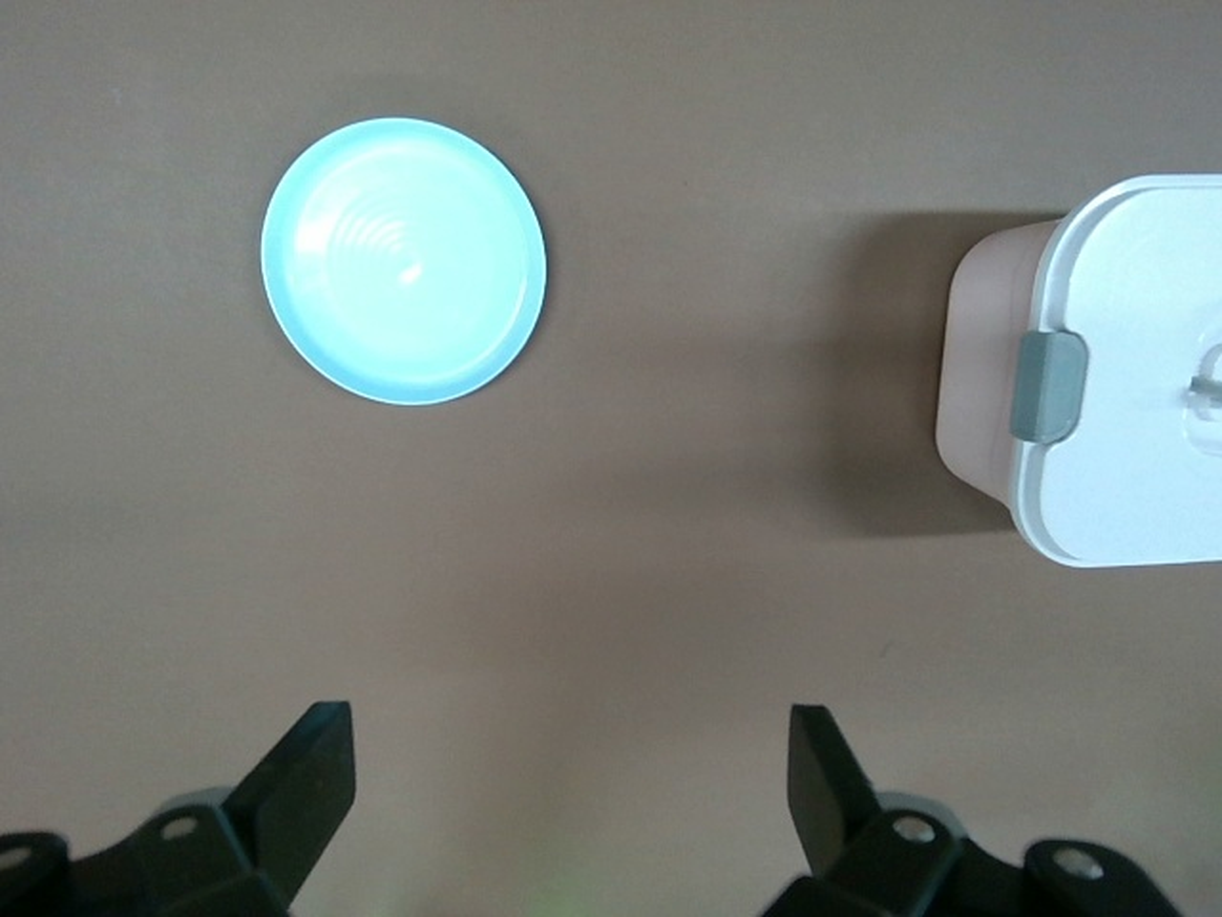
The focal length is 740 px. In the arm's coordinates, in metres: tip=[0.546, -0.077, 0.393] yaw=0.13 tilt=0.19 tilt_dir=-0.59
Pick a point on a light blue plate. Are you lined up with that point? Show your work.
Light blue plate: at (405, 262)
Where the gripper would land: (523, 437)
Offset right in the picture: about -0.075 m
Offset up in the picture: about 0.127 m
Picture right, in the arm's axes = (cos(yaw), sin(yaw)) = (cos(0.13), sin(0.13)) = (0.992, 0.130)
Picture up, in the arm's axes = (-sin(yaw), cos(yaw)) = (-0.130, 0.992)
Move = offset right * picture right + offset up * picture up = -0.075 * (0.992, 0.130) + 0.127 * (-0.130, 0.992) = (-0.091, 0.116) m
Goal = tip + move = (0.546, -0.077) + (-0.091, 0.116) = (0.455, 0.039) m
Length of the move = sqrt((-0.091)^2 + 0.116^2) = 0.147 m
Lined up (within 0.02 m)? 0.147 >= 0.02, so no
